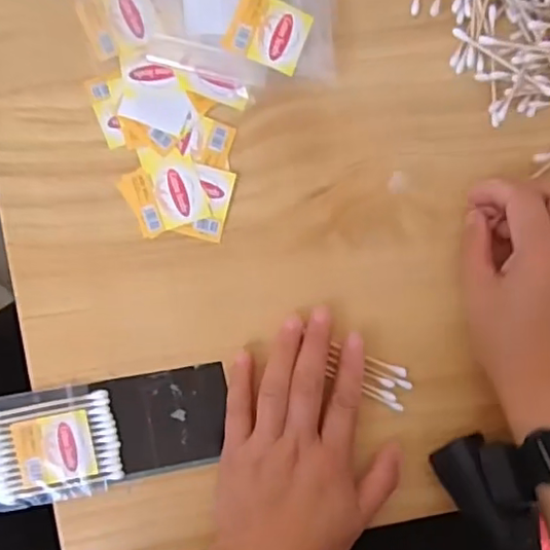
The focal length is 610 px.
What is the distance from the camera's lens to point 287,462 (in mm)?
338

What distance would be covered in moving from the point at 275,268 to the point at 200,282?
0.150ft

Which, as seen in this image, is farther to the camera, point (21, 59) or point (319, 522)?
point (21, 59)

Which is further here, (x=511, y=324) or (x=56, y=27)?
(x=56, y=27)

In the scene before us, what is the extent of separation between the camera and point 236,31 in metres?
0.384

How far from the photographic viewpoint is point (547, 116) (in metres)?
0.394

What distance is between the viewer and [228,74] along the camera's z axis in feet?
1.283

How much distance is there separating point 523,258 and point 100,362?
10.05 inches

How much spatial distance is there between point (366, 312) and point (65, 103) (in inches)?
8.65

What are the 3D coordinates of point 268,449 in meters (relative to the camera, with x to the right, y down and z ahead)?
(-0.003, 0.101, 0.343)

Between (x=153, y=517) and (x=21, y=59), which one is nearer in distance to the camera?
(x=153, y=517)

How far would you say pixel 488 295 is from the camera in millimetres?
344

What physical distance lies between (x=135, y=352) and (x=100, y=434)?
53mm

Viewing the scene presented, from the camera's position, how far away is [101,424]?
36.5cm

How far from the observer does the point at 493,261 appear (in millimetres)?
358

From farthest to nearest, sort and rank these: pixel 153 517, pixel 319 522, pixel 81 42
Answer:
pixel 81 42 > pixel 153 517 > pixel 319 522

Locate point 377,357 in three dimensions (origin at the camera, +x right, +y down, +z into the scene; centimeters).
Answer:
(6.4, 5.2, 37.3)

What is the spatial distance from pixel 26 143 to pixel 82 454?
0.189 m

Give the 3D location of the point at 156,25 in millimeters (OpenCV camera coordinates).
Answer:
(-68, -145, 403)

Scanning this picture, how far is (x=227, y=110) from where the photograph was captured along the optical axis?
1.300 feet

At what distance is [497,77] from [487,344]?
0.554 ft

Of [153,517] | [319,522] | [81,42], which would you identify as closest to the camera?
[319,522]

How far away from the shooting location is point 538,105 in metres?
0.392
